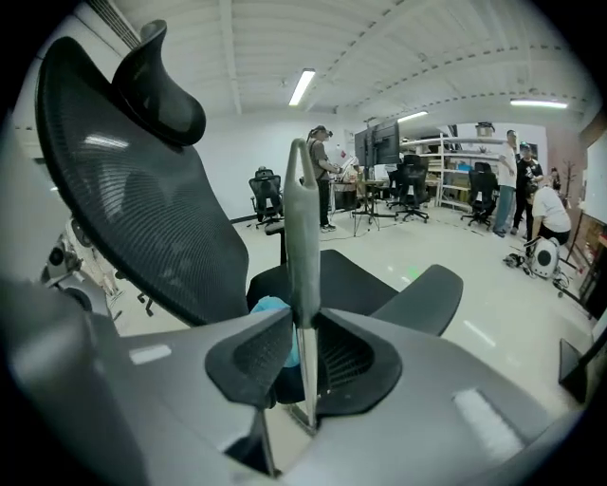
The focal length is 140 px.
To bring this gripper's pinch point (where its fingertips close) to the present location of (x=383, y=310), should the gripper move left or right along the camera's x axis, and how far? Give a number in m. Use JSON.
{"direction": "right", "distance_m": 0.109}

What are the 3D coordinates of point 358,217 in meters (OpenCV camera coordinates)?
(1.018, -0.432, 2.647)

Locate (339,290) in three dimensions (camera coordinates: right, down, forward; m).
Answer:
(0.112, 0.172, 0.466)

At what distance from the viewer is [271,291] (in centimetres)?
50.6

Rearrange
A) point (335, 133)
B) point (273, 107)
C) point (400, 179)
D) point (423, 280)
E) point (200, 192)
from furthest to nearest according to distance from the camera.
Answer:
point (335, 133), point (273, 107), point (400, 179), point (200, 192), point (423, 280)

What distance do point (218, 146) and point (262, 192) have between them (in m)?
2.07

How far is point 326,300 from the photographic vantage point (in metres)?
0.43

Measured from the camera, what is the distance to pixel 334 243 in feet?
5.83

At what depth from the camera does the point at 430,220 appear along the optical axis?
2.15m

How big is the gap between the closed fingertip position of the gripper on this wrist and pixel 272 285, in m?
0.47

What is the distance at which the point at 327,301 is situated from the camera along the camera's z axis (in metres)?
0.43

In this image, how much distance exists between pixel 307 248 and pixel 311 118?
4.33 metres

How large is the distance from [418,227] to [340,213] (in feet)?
5.22

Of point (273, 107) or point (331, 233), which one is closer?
point (331, 233)

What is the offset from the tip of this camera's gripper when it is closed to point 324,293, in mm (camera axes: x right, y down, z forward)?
(70, 126, 353)

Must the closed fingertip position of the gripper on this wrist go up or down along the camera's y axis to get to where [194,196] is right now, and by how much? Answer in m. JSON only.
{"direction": "up", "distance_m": 0.158}

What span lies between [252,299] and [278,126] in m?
3.92

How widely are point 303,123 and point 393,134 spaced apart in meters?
2.44

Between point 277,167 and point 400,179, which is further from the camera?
point 277,167

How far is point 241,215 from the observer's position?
3.42m

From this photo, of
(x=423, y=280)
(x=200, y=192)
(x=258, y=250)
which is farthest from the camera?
(x=258, y=250)

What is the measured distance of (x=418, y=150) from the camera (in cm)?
323.5

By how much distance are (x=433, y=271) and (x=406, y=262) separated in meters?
1.27

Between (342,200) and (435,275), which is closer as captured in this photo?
(435,275)

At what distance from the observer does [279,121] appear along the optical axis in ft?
9.56

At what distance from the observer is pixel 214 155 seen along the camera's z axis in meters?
2.77

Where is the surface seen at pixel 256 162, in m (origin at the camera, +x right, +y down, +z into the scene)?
(-1.196, -1.875, 3.125)
